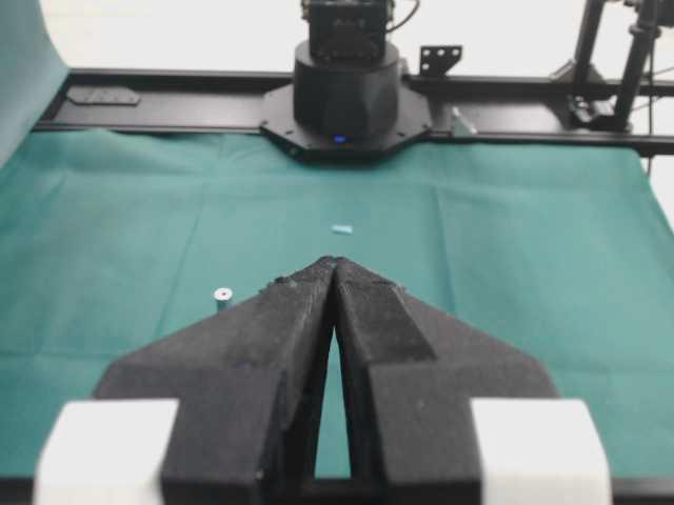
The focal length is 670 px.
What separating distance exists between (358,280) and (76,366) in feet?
1.45

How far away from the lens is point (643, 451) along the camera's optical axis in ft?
1.46

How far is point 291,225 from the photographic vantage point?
651 millimetres

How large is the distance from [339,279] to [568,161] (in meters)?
0.72

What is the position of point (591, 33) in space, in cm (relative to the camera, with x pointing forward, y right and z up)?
(88.1, 35.1, 28.5)

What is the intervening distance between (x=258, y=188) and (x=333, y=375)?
275 mm

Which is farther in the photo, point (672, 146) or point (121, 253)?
point (672, 146)

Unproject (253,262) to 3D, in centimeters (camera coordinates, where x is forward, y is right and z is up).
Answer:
(60.0, -6.5, -1.2)

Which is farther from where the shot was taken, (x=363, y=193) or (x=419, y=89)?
(x=419, y=89)

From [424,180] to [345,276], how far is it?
0.63 m

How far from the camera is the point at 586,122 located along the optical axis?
0.84m

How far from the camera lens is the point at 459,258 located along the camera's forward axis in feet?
2.00

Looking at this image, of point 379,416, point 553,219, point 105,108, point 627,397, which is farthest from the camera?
point 105,108

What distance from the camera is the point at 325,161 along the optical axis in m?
0.75

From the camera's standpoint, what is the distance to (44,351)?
1.655ft

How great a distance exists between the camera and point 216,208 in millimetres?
670

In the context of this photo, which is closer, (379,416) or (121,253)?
(379,416)

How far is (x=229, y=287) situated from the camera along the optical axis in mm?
570

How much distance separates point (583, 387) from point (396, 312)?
1.500 feet

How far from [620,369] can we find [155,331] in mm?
359

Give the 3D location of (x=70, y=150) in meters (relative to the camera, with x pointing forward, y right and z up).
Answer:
(0.747, -0.285, 0.109)

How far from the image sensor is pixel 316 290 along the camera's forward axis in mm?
93

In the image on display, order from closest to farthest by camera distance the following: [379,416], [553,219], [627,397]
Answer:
[379,416], [627,397], [553,219]
